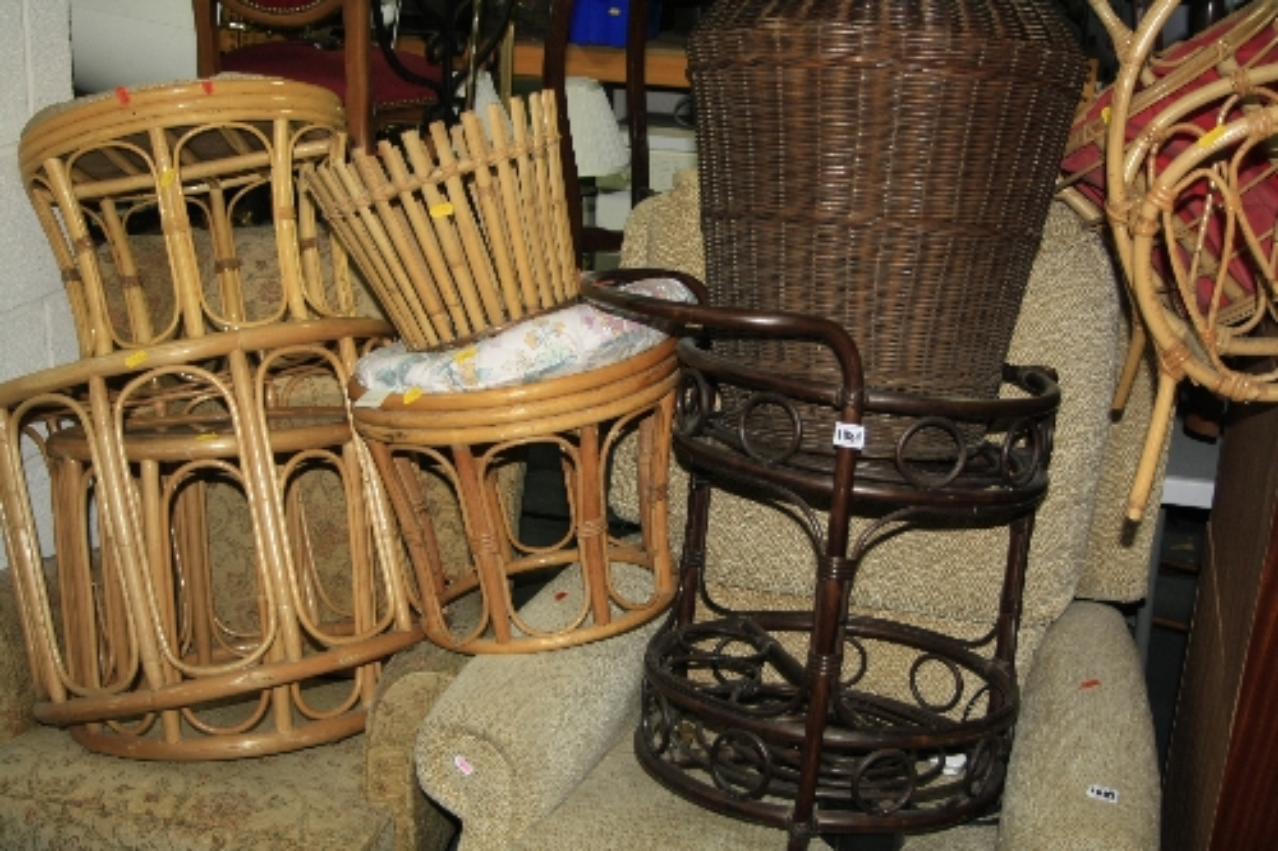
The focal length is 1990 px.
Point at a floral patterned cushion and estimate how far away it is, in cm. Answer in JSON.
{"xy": [520, 351], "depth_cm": 228.0}
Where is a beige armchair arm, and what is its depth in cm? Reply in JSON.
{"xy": [1085, 742], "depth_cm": 219.6}
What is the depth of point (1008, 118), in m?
2.004
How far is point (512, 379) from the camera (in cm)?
228.0
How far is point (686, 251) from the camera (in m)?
2.602
